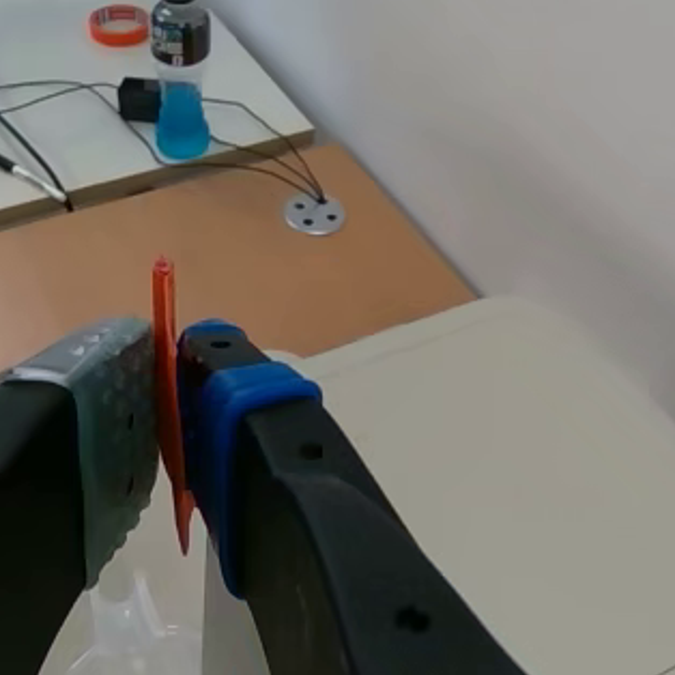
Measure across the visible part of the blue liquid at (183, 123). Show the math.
True span ≈ 9.2 cm
Edge pixels: (183, 84), (183, 158)
Apparent span = 158 − 84 = 74 px
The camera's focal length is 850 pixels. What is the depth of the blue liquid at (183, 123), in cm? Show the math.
Depth = focal length × true span / apparent span = 850 × 9.2 / 74 = 105.7 cm
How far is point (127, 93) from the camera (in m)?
1.109
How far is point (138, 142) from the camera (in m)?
1.099
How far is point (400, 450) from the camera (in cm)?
54.3
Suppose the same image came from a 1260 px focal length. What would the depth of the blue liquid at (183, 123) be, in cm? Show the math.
Depth = focal length × true span / apparent span = 1260 × 9.2 / 74 = 156.6 cm
